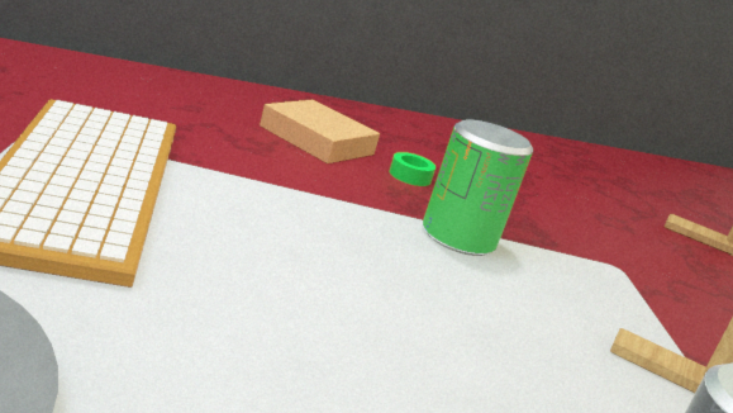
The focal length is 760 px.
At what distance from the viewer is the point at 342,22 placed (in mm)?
1055

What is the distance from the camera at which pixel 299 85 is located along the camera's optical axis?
1081 millimetres

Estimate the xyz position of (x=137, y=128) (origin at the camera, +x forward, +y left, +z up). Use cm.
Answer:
(72.8, 22.5, 7.7)

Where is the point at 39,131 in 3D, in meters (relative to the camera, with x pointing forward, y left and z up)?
(0.661, 0.294, 0.068)

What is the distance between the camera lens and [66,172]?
0.603 metres

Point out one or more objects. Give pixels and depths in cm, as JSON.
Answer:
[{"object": "can", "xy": [476, 186], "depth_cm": 68.3}, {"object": "keyboard", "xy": [67, 196], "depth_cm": 57.4}, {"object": "box", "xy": [319, 131], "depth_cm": 83.4}]

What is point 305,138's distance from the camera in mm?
842

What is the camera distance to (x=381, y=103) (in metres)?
1.127

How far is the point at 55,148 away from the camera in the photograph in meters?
0.637

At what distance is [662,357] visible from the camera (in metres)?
0.612

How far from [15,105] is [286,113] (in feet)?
0.949

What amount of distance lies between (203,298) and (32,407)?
0.549 feet

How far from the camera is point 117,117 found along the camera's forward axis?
0.741 m

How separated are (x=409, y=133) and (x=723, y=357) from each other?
517mm
